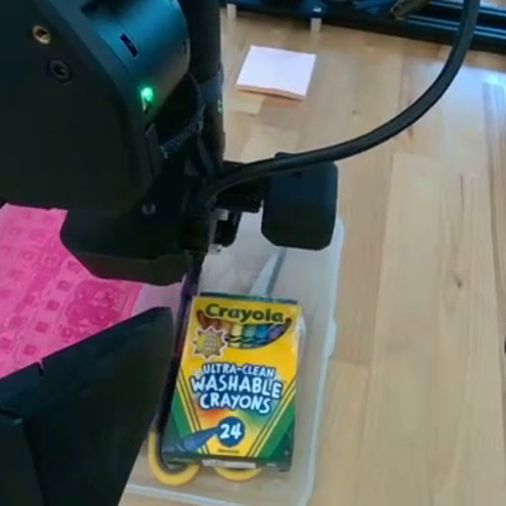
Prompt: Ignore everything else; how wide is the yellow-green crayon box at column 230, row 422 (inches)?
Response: I'd estimate 2.8 inches.

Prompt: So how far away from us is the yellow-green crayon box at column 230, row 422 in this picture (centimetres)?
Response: Roughly 26.0 centimetres.

